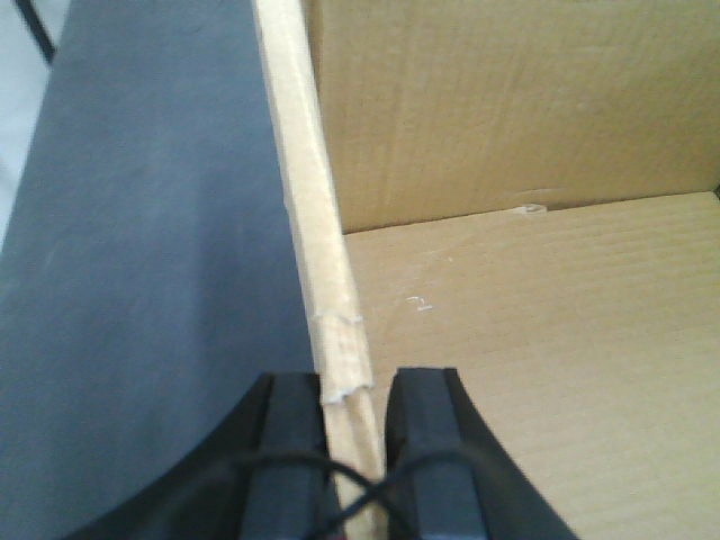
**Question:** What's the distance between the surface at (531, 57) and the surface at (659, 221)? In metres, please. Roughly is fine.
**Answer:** 0.17 metres

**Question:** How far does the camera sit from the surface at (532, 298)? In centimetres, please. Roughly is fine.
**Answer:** 33 centimetres

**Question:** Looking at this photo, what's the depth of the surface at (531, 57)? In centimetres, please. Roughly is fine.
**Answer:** 26 centimetres

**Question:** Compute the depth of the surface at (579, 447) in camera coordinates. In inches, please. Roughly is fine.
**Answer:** 11 inches

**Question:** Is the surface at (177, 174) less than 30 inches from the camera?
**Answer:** yes

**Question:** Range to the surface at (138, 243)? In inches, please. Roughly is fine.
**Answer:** 21 inches

